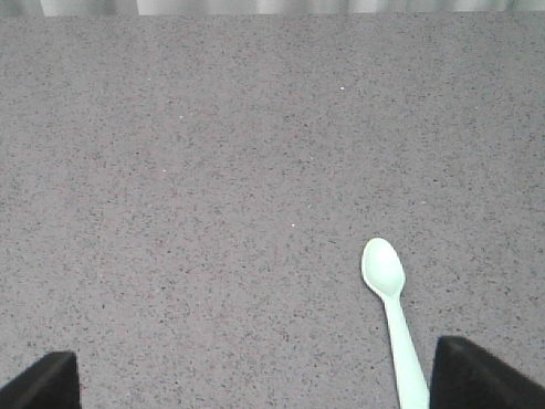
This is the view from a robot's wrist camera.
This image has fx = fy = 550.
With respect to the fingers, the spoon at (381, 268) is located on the right.
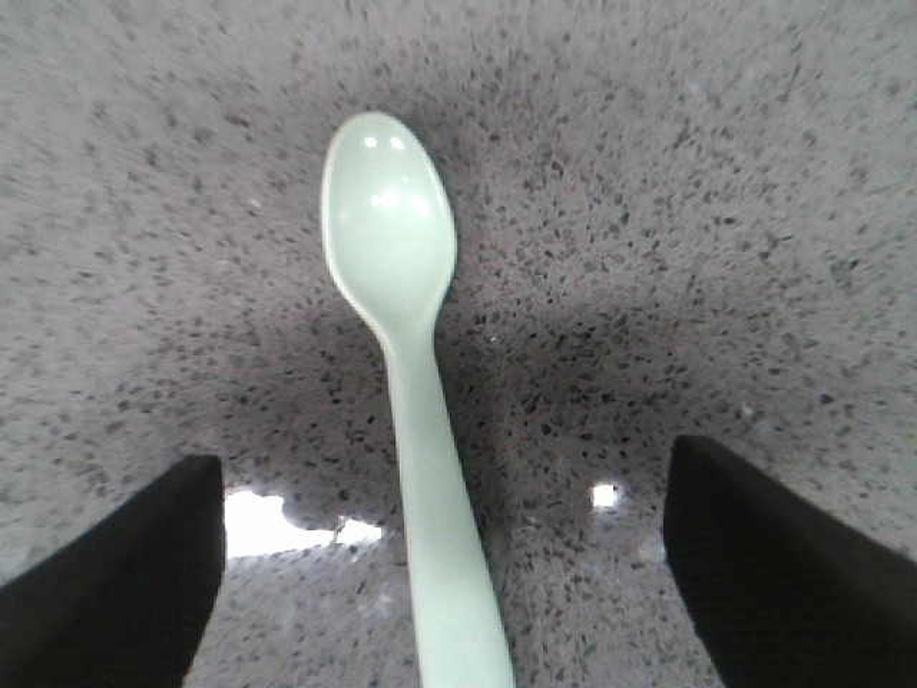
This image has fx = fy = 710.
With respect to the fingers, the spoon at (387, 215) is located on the left.
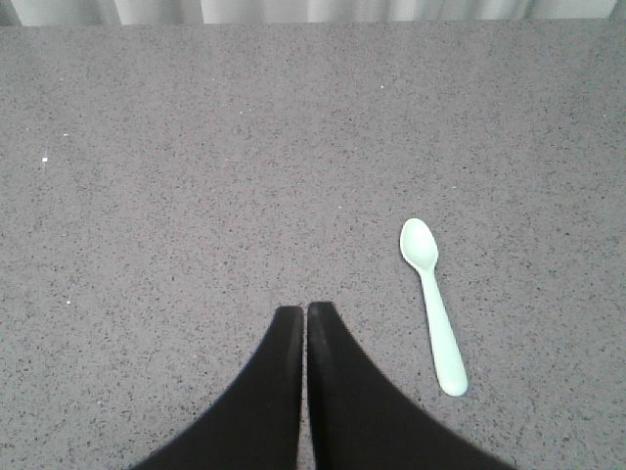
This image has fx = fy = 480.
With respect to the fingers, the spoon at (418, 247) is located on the right.
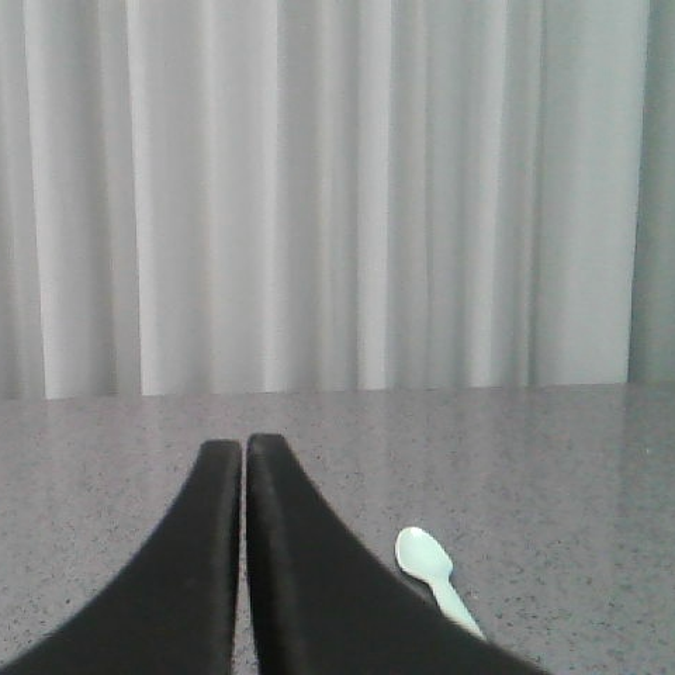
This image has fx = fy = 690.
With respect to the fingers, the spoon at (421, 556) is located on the right.
